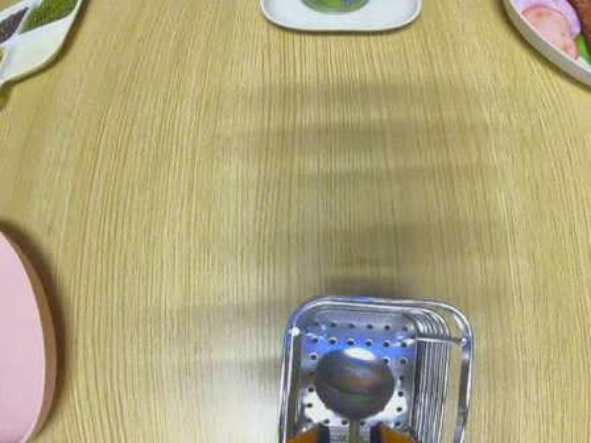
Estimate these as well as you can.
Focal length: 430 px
depth separation pixel (512, 422) to the white coaster @ (388, 5) (cm): 12
the round wooden table @ (314, 164) to the white coaster @ (388, 5) dist (cm): 19
the round wooden table @ (314, 164) compared to the divided snack dish @ (20, 40), nearer: round wooden table
viewer distance to the pink plate @ (3, 347) (cm): 26
pixel (484, 241) camera distance (cm): 26
pixel (48, 295) depth estimate (cm): 27
